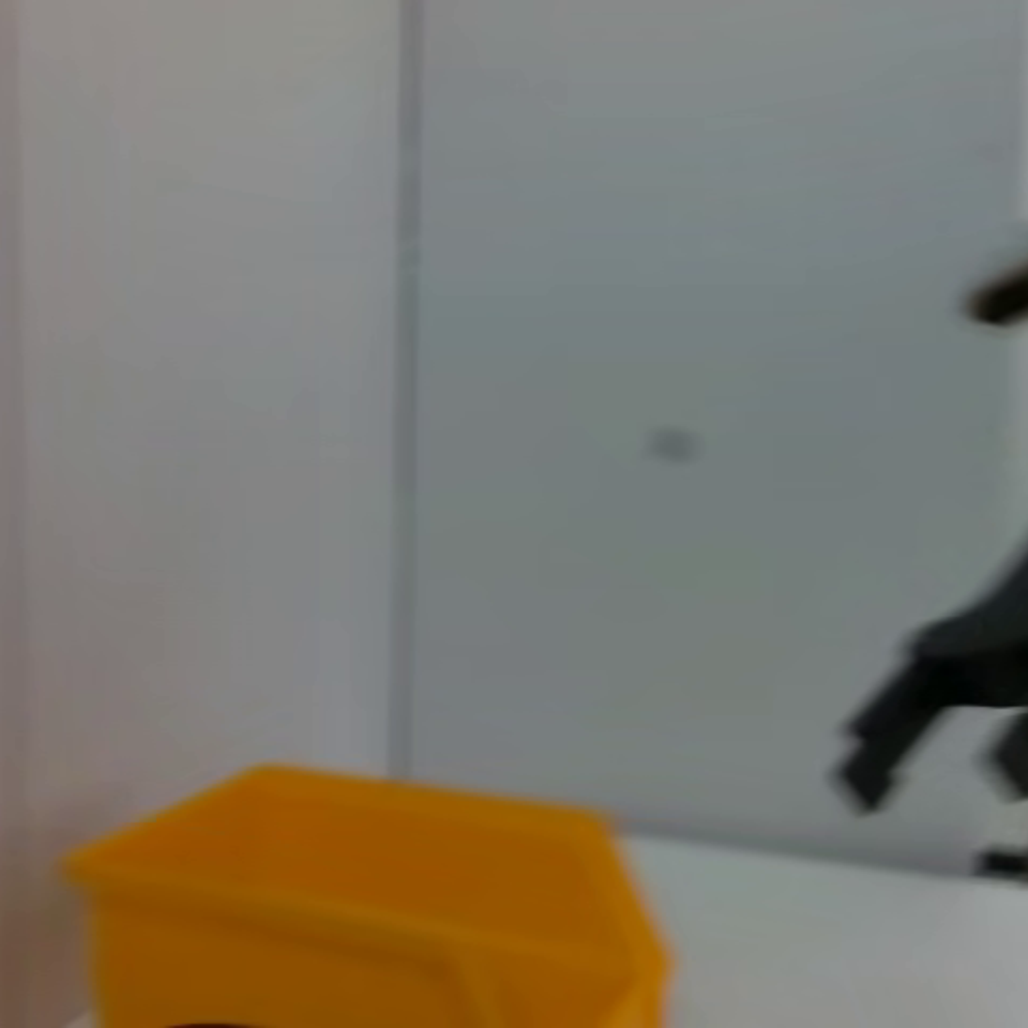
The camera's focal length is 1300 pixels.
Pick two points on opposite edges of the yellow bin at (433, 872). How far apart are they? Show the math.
Physical size ≈ 22.3 cm
Opposite edges: (91, 897), (637, 897)
Size in the image = 637 − 91 = 546 px
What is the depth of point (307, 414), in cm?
84.1
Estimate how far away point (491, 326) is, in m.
0.915
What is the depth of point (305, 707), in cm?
85.4
